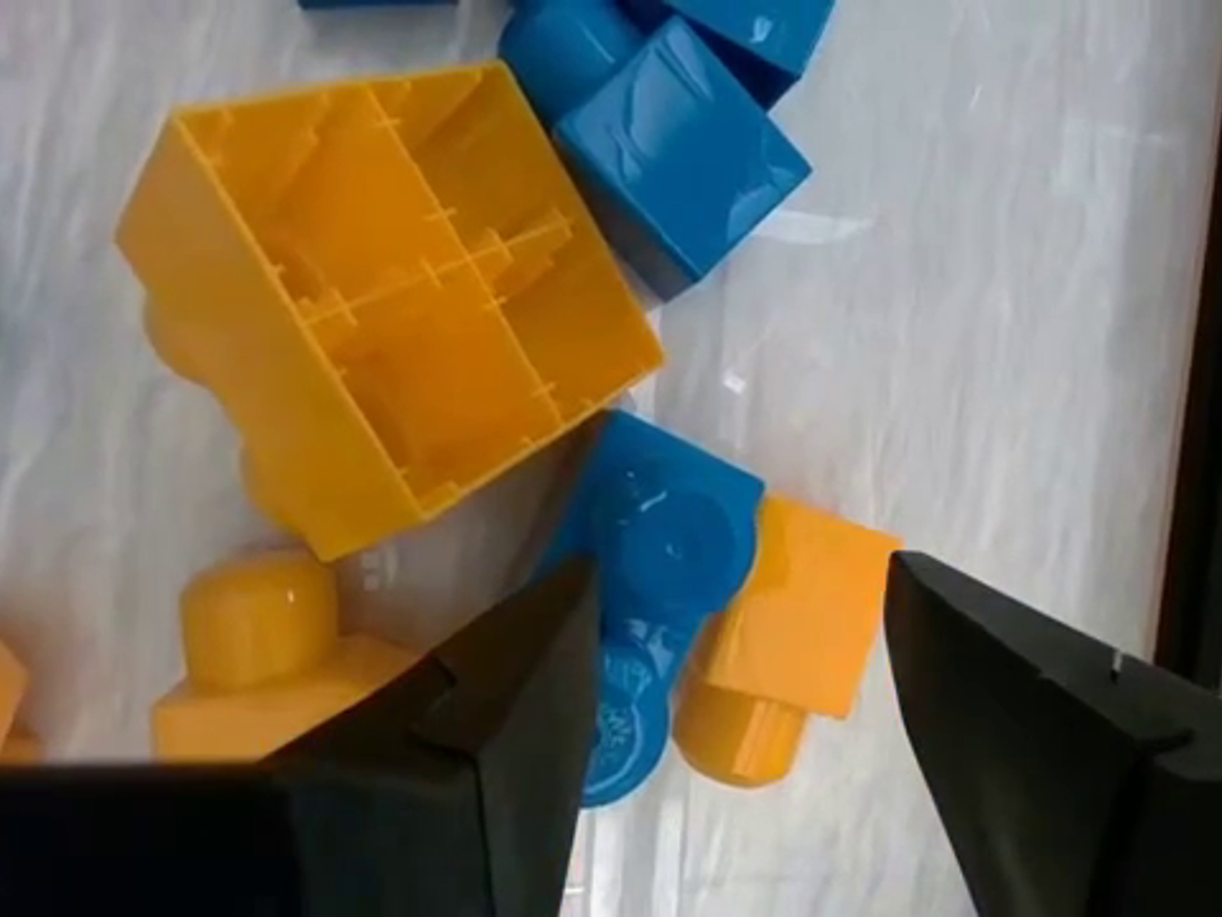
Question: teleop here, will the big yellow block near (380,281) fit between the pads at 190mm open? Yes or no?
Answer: Yes.

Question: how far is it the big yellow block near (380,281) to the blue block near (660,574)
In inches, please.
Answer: 2.5in.

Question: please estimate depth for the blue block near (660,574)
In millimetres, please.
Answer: 134mm.

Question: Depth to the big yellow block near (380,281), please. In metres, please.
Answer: 0.129m.

